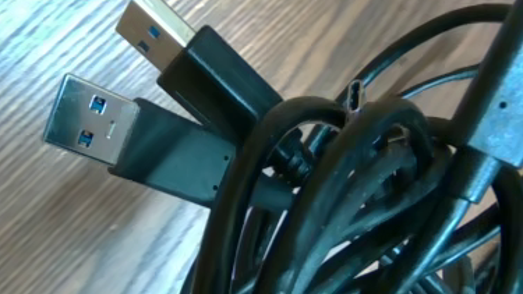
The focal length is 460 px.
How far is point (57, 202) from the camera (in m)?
0.204
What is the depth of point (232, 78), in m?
0.082
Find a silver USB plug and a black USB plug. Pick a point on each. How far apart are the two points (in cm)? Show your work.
Silver USB plug: at (92, 117), depth ≈ 7.5 cm
Black USB plug: at (158, 149), depth ≈ 8.1 cm
Offset in the image plane ≈ 1.1 cm
Depth offset = 8.1 − 7.5 = 0.6 cm
Straight-line distance = √(offset in the image plane² + depth offset²) = √(1.1² + 0.6²) = 1.3 cm
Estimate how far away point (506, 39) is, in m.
0.094
